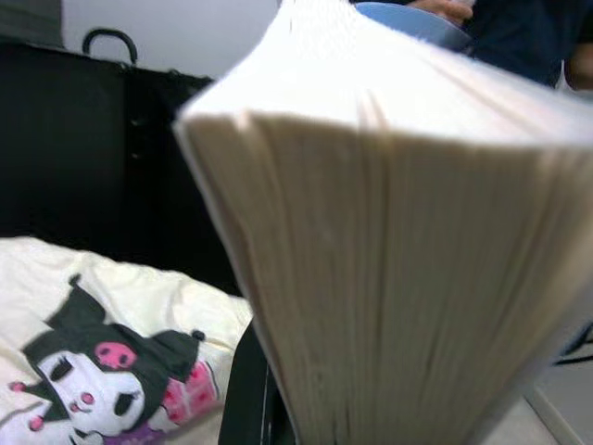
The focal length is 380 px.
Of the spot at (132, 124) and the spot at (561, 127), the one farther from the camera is the spot at (132, 124).
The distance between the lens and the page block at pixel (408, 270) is 4.9 cm.
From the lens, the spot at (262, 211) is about 4.9 cm away.
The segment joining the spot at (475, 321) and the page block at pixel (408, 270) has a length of 1.2 cm.
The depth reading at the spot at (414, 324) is 5.1 cm.
